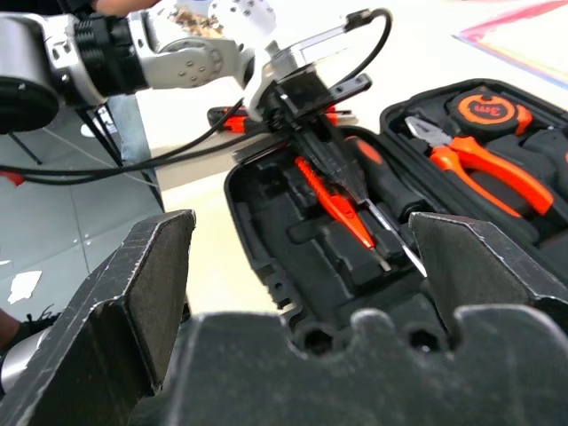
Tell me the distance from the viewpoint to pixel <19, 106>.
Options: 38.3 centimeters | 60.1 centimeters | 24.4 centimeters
24.4 centimeters

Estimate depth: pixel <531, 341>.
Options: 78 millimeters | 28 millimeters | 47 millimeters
47 millimeters

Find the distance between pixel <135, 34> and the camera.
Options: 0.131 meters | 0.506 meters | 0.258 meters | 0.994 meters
0.258 meters

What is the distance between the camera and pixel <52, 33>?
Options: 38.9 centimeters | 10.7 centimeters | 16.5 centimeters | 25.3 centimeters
25.3 centimeters

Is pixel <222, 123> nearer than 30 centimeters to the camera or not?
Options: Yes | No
No

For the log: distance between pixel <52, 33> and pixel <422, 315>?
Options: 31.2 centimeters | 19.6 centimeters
31.2 centimeters

